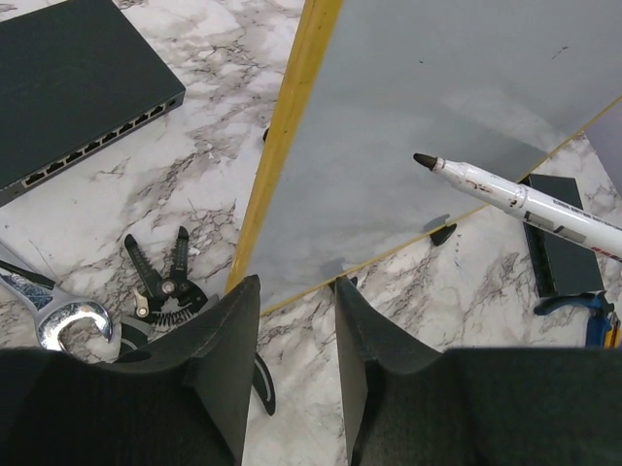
### What's the spatial distance between the board @ (437, 78) and the black network switch @ (78, 87)? A rough figure will do. Use a full sentence.
Taking depth into account, the board @ (437, 78) and the black network switch @ (78, 87) are 27 cm apart.

### What depth would a depth sensor at the camera report for the board @ (437, 78)? A rough figure will do. Use a full sentence.
In camera coordinates, the board @ (437, 78) has a depth of 13 cm.

### Point (236, 39) is less than 90 cm from camera, true? Write 1 for yes and 0 for no.
1

### What's the depth to the steel wrench @ (58, 320)? A rough figure will do. Use a full sentence.
Seen from the camera, the steel wrench @ (58, 320) lies at a depth of 25 cm.

